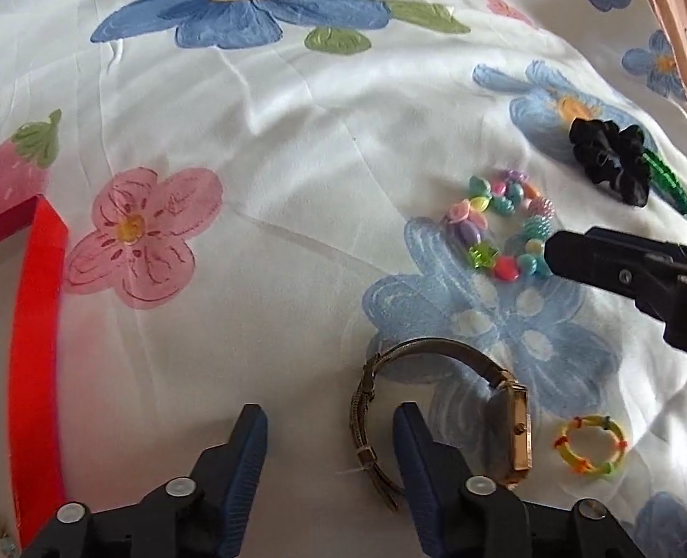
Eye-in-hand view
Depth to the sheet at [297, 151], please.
Estimated at 0.177 m.
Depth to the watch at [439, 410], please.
Estimated at 0.126 m.
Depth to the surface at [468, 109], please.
Estimated at 0.205 m.
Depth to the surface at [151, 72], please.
Estimated at 0.210 m.
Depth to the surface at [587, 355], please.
Estimated at 0.140 m.
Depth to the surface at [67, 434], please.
Estimated at 0.108 m.
